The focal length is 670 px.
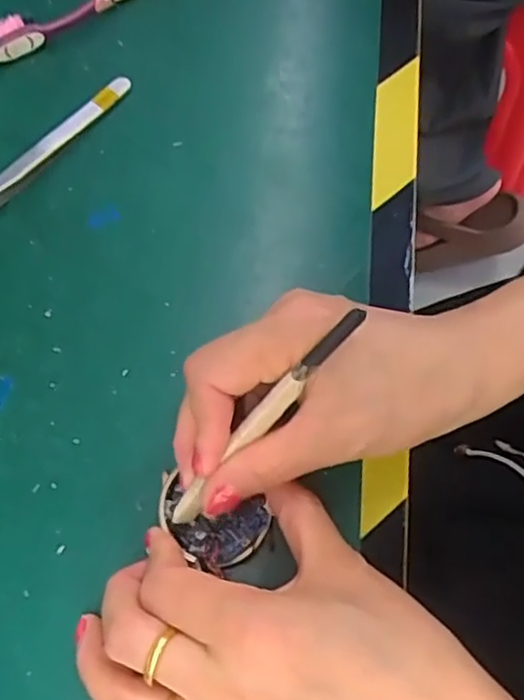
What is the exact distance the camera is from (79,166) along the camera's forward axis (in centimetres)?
32.9

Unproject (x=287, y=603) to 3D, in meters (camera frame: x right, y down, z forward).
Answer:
(0.008, 0.080, 0.211)

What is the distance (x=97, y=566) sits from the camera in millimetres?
263

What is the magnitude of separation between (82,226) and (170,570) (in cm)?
17.2

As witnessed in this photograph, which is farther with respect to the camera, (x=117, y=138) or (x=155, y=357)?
(x=117, y=138)

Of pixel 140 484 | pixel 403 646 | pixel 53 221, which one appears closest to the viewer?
pixel 403 646

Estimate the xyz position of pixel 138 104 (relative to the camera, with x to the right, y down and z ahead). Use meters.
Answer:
(-0.064, -0.128, 0.344)

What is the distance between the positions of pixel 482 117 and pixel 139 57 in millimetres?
716

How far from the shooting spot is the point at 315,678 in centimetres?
20.0

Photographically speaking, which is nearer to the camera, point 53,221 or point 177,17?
point 53,221

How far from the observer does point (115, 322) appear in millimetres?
301

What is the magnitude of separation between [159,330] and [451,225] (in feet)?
2.813

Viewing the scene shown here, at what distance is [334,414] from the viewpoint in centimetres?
23.3

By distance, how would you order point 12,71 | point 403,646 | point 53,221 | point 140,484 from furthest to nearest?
point 12,71 → point 53,221 → point 140,484 → point 403,646

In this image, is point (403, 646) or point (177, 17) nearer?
point (403, 646)

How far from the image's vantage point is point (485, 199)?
1030 millimetres

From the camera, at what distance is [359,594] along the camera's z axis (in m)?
0.222

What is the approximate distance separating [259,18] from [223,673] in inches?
12.84

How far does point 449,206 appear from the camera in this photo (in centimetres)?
104.0

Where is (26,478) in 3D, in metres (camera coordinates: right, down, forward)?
(-0.098, 0.053, 0.275)

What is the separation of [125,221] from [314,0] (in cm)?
17.1

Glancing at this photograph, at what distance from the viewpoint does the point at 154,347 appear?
0.972 ft

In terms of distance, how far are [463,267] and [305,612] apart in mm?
979
